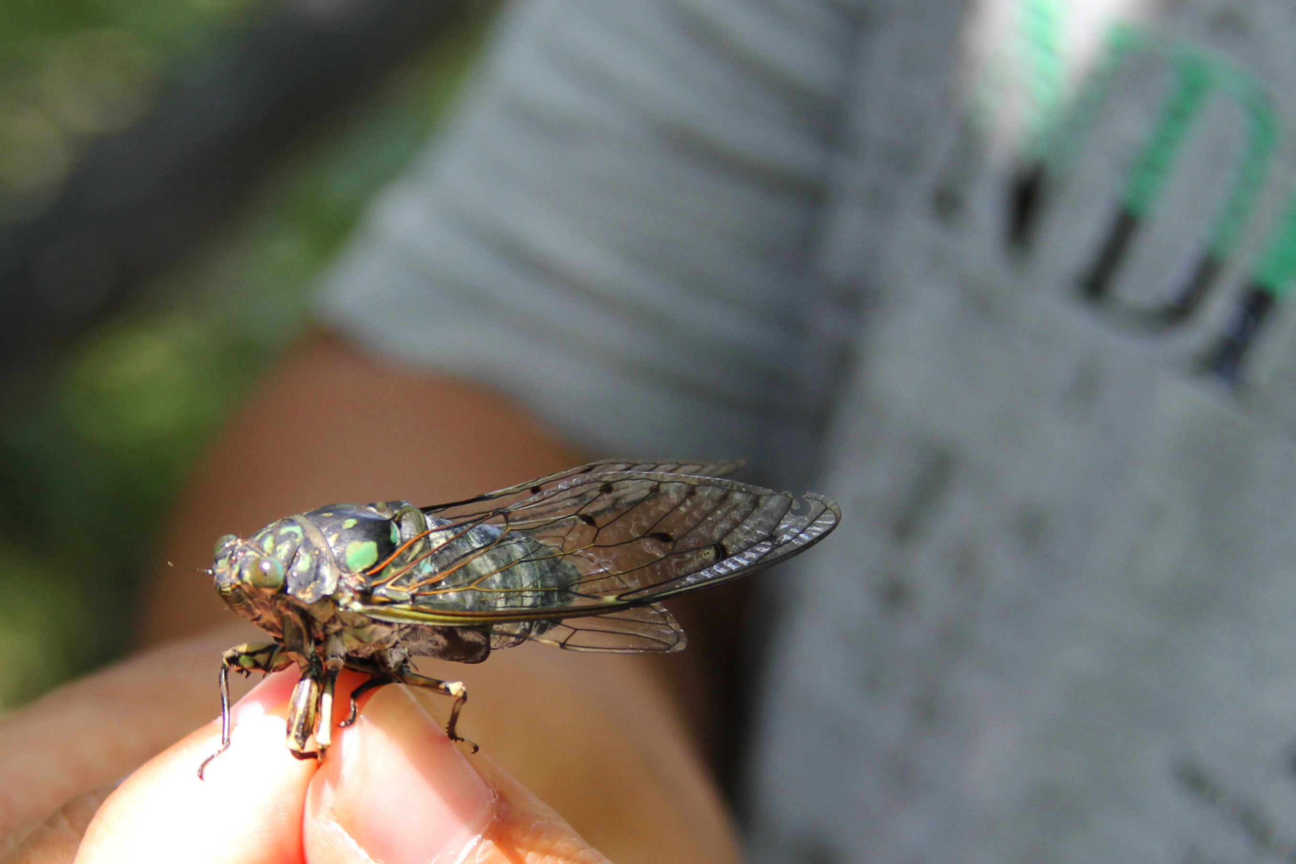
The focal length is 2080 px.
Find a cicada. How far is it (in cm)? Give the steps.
Pixel: (496, 576)
Edges: (223, 655), (833, 507)
Apparent size = sqrt((833 - 223)^2 + (655 - 507)^2) = 628 px
Physical size: about 6.0 cm
Distance = focal length * physical size / apparent size = 2080 * 6.0 / 628 = 19.9 cm
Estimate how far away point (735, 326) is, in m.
0.259
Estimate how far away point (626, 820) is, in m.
0.204
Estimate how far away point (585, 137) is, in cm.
25.4
